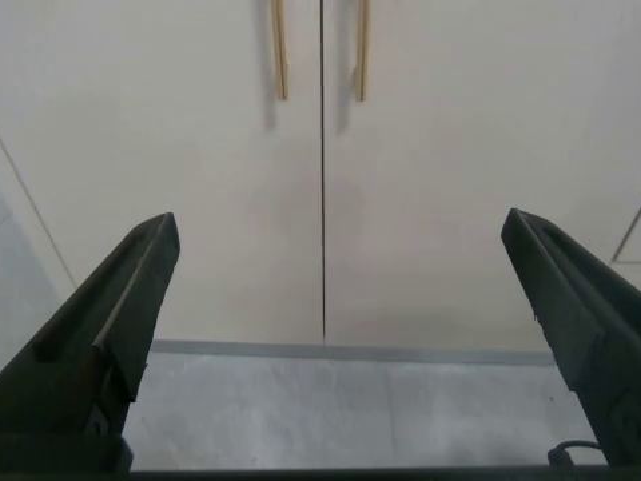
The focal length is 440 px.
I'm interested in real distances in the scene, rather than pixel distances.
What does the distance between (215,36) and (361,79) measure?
0.496 feet

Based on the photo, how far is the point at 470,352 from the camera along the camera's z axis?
809 mm

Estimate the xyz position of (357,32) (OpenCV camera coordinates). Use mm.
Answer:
(36, -201, 424)

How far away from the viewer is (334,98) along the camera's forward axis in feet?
1.53

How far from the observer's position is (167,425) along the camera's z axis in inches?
29.95

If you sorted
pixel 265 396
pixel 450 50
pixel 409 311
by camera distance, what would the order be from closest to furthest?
pixel 450 50 → pixel 409 311 → pixel 265 396

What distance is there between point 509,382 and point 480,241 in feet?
1.26

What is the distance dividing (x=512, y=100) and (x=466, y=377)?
0.55m

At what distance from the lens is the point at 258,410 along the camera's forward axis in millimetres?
781

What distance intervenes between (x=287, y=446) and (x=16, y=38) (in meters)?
0.68

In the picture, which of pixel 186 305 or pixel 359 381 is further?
pixel 359 381

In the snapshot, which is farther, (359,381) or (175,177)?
(359,381)

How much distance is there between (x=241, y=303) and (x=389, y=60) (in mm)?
411

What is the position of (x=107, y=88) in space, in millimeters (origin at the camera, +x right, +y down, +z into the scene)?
(-231, -165, 469)

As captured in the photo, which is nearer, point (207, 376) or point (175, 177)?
point (175, 177)

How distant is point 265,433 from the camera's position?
0.75m

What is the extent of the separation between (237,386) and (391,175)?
20.45 inches

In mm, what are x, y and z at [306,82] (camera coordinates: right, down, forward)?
(-14, -165, 457)

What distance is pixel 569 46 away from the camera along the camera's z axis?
42.5 centimetres

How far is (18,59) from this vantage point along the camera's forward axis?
454 millimetres

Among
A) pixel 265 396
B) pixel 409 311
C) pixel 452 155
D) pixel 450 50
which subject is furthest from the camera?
pixel 265 396

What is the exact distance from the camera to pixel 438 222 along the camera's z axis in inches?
22.20

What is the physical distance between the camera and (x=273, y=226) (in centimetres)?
57.7
